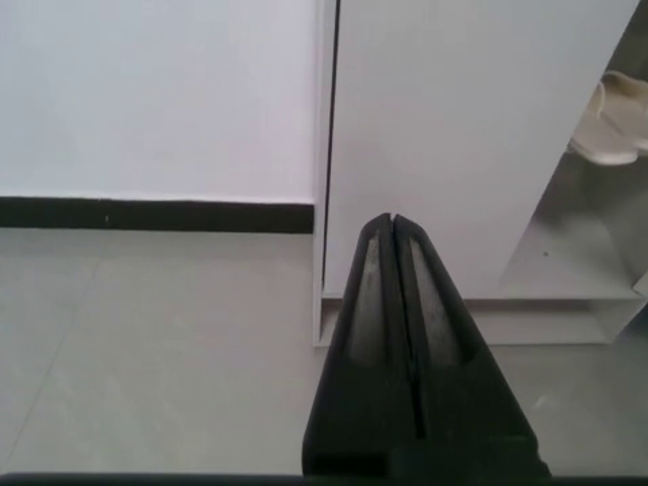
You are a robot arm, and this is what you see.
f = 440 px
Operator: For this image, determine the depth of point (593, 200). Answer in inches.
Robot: approximately 30.8 in
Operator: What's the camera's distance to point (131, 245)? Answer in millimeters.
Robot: approximately 851 mm
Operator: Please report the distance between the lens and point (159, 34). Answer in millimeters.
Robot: approximately 646 mm
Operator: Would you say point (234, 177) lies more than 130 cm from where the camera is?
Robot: nope
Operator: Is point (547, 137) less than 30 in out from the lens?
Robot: yep
